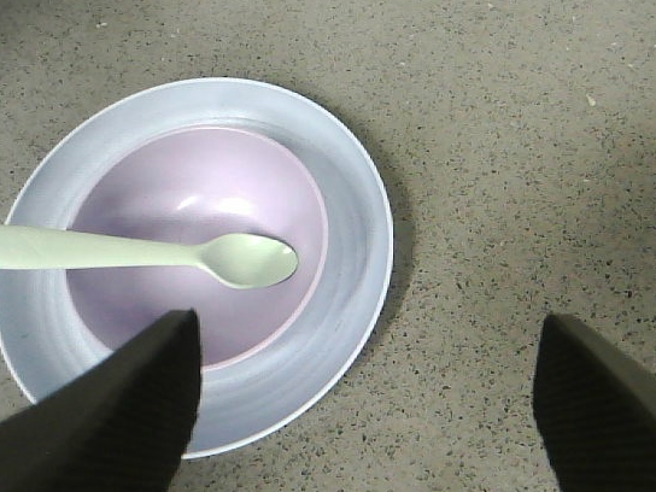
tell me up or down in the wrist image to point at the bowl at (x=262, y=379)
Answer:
Down.
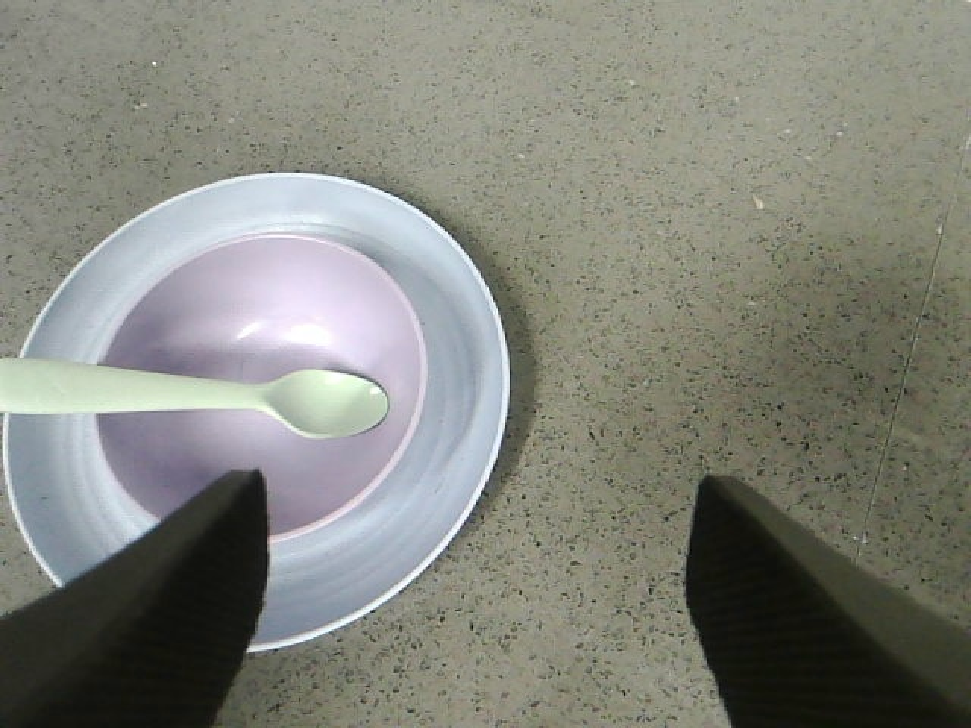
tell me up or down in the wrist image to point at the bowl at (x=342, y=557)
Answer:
Down.
